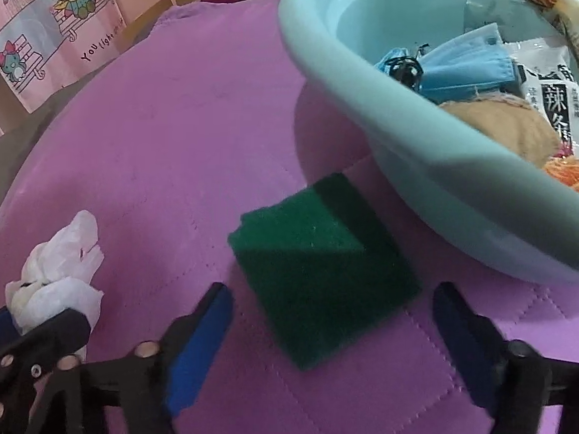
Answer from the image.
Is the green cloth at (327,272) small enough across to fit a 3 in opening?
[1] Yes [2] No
1

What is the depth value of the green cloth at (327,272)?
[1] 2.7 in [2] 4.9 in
2

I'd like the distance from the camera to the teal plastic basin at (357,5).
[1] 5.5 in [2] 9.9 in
1

